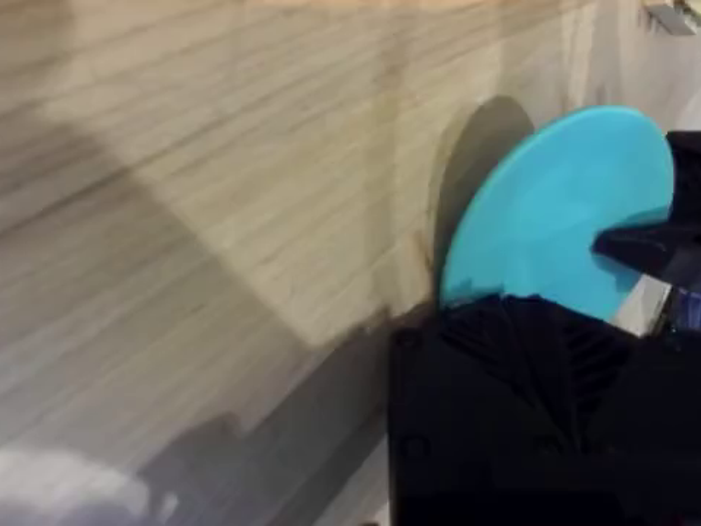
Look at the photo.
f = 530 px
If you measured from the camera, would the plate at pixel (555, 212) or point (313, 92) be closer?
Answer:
point (313, 92)
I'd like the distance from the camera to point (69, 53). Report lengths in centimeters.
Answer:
8.5 centimeters
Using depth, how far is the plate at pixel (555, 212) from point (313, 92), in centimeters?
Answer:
10.9 centimeters
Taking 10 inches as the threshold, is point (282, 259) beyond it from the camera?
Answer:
no
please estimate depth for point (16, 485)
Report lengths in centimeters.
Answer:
8.9 centimeters
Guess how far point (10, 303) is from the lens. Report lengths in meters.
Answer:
0.084 meters
